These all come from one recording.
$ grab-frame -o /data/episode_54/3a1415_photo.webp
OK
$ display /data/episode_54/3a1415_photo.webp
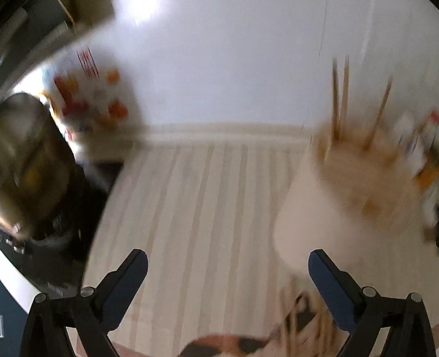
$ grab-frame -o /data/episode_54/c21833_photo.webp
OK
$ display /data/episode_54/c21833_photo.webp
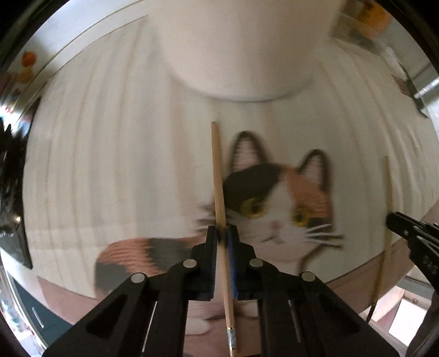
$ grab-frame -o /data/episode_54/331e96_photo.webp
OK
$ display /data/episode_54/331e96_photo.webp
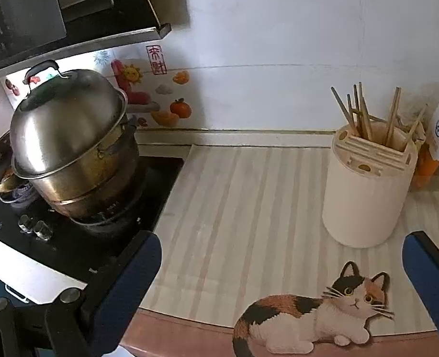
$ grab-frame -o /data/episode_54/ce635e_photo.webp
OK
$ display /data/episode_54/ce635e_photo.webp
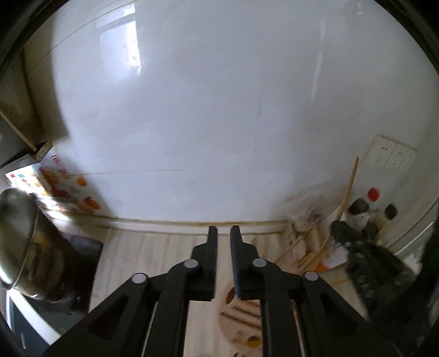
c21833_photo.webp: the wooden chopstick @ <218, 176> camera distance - 0.122 m
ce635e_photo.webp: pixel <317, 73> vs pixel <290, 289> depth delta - 0.109 m
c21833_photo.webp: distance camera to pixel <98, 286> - 0.123 m
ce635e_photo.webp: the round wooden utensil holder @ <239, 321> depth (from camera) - 0.167 m
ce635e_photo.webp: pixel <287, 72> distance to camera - 0.179 m
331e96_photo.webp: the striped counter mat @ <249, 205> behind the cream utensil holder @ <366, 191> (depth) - 0.261 m
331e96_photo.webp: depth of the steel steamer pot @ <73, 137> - 0.518 m
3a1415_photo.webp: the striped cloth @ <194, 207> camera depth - 0.382 m
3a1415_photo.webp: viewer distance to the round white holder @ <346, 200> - 0.133 m
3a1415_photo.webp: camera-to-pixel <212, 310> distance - 0.263 m
